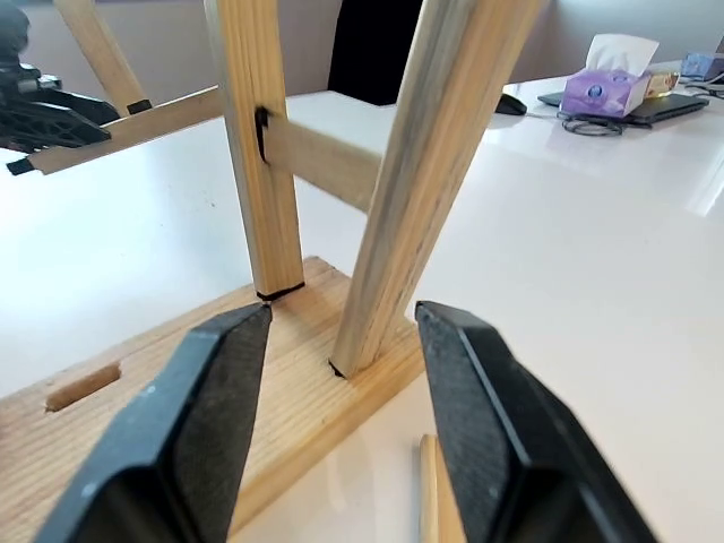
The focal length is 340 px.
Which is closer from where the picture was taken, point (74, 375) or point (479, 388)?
point (479, 388)

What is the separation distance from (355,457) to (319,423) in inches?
1.17

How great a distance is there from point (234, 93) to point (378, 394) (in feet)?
0.614

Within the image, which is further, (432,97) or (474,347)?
(432,97)

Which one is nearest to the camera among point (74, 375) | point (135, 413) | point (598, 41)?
point (135, 413)

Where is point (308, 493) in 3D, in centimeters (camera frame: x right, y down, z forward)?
(-2.4, 10.1, 17.1)

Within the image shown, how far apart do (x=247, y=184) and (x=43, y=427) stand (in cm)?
17.1

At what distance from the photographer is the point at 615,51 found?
629 mm

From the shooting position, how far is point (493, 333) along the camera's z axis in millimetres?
74

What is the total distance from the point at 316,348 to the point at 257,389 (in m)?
0.124

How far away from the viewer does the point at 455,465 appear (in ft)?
0.244

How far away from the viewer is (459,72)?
9.8 cm

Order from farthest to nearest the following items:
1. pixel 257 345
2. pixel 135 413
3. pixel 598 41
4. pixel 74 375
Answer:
pixel 598 41 → pixel 74 375 → pixel 257 345 → pixel 135 413

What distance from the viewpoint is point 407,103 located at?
10.9 cm

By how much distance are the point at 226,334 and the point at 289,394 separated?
0.125 metres

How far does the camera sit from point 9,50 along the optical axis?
0.780 ft

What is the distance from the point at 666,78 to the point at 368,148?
94.7cm

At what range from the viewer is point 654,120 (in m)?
0.649

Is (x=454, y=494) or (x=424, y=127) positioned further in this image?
(x=424, y=127)

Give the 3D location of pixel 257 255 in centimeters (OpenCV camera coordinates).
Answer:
(-6.9, -2.5, 23.8)

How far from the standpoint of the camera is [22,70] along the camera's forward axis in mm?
245

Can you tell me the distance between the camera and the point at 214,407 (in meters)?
0.067

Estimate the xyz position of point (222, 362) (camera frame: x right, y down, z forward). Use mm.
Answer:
(-28, 15, 71)
